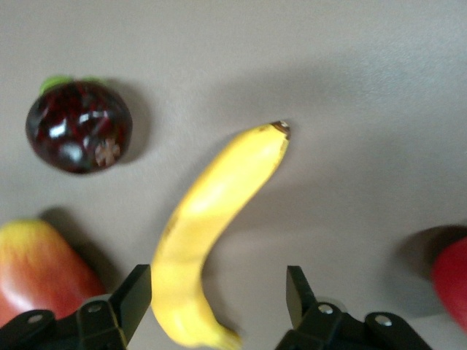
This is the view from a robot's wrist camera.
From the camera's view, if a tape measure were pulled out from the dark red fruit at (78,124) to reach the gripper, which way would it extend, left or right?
Right
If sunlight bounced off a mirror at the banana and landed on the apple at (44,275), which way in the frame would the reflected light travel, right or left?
Left
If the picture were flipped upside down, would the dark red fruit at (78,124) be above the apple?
No
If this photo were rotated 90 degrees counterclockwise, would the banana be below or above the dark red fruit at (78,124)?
Above
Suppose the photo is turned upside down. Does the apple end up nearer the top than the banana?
Yes
